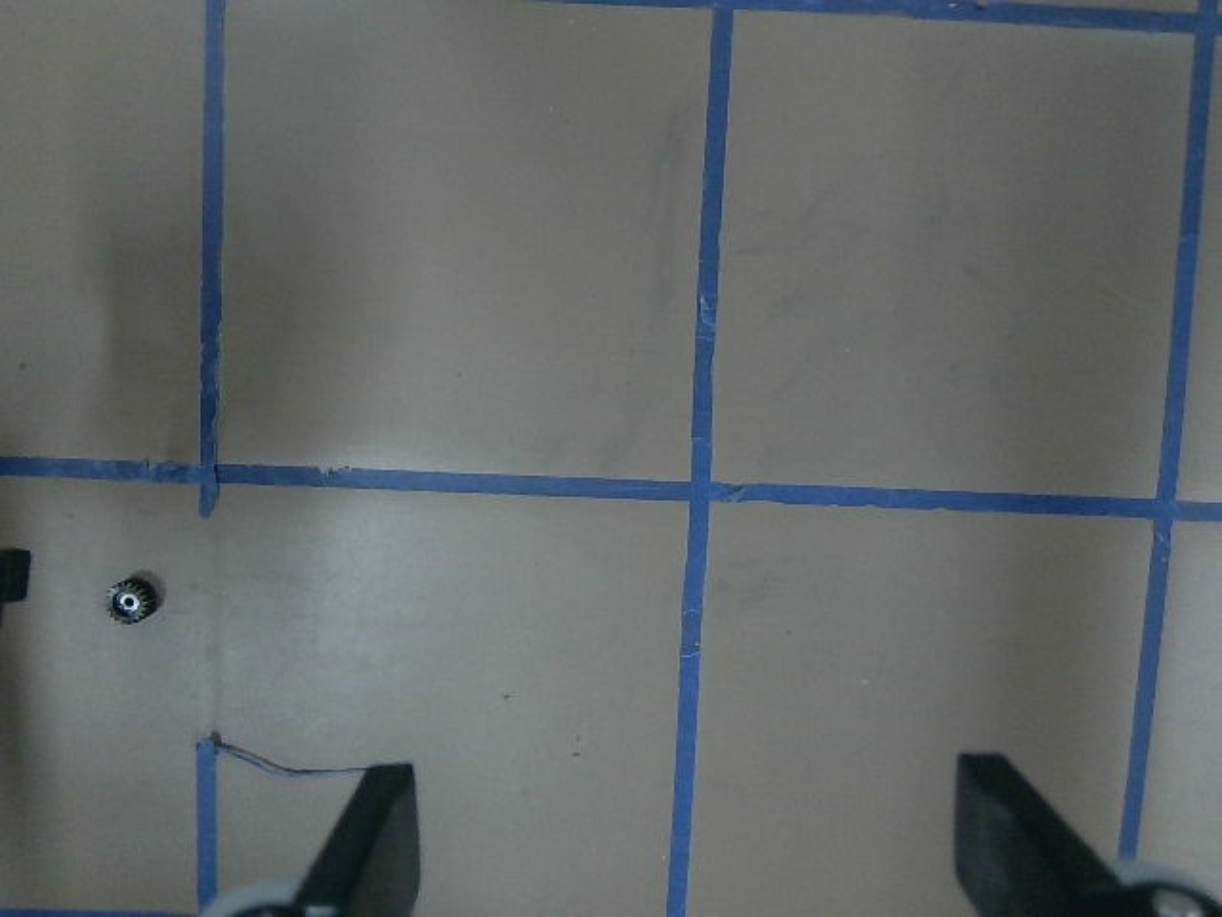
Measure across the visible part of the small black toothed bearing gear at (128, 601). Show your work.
True span ≈ 2.5 cm
Opposite edges: (109, 611), (154, 589)
Span in the image = √((154 − 109)² + (611 − 589)²) = 50 px
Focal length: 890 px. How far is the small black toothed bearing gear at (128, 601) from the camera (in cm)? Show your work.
Depth = focal length × true span / span in the image = 890 × 2.5 / 50 = 44.5 cm
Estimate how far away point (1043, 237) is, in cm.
43.8
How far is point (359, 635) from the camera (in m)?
0.453
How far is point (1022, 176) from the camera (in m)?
0.436
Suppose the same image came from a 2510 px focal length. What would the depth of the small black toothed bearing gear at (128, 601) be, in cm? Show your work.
Depth = focal length × true span / span in the image = 2510 × 2.5 / 50 = 125.5 cm
